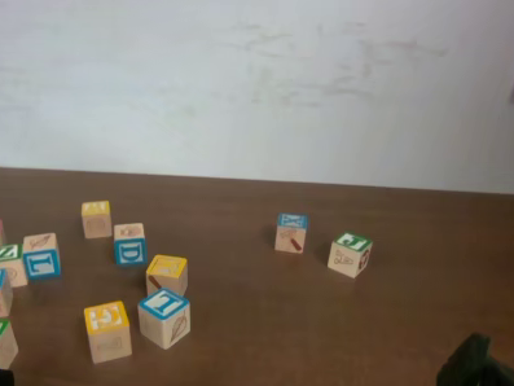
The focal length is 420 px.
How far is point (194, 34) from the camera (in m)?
0.542
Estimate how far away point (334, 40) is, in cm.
52.9
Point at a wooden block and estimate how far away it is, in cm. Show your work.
Position in the image: (108, 320)
Edge pixels: (103, 305), (113, 357)
Span in the image = √((113 − 103)² + (357 − 305)²) = 53 px
Physical span ≈ 4.1 cm
Depth = focal length × physical span ÷ span in the image = 420 × 4.1 ÷ 53 = 32.5 cm
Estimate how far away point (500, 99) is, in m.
0.542
